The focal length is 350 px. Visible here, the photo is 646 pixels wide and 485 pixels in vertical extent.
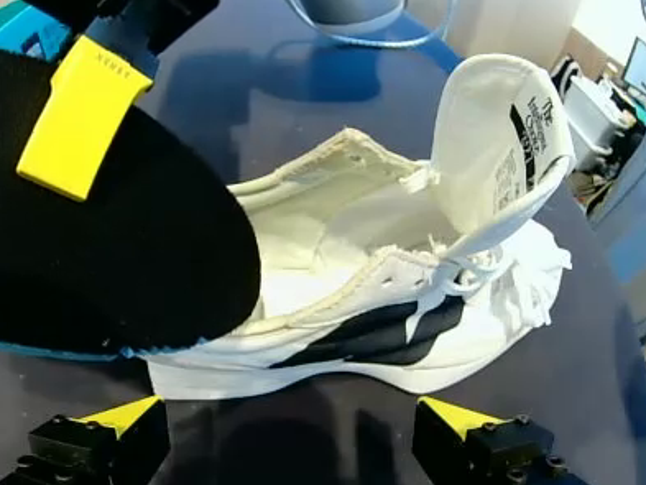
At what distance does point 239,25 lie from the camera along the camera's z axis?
0.475 metres

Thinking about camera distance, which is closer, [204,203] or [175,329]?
[175,329]

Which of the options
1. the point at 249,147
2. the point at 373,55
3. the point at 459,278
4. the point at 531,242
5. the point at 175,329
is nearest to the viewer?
the point at 175,329

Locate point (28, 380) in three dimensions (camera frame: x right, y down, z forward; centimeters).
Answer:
(-19.8, 9.0, 15.8)

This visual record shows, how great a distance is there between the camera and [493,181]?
0.126m

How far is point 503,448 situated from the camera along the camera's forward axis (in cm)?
6.3

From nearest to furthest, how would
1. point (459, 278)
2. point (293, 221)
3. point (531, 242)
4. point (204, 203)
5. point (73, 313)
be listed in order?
1. point (73, 313)
2. point (204, 203)
3. point (459, 278)
4. point (293, 221)
5. point (531, 242)

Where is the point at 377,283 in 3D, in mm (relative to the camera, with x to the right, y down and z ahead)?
(18, 14, 115)

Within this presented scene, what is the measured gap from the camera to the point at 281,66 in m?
0.395

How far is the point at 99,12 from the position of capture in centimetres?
9.4

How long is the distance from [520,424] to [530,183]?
0.234 ft

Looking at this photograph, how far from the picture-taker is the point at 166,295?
8.3 cm

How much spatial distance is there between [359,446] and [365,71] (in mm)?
413

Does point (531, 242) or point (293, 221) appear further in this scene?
point (531, 242)

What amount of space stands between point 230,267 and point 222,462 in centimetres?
12.8

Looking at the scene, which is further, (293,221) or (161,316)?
(293,221)

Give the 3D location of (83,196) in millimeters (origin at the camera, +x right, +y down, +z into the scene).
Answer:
(-59, -13, 71)

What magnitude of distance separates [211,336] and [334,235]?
0.107m

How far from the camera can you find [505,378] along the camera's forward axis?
205mm

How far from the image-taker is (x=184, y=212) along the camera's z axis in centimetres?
9.8

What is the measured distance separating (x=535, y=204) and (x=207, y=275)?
93mm

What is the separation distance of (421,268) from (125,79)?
0.111 meters

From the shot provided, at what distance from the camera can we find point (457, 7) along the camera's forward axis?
5.845 feet
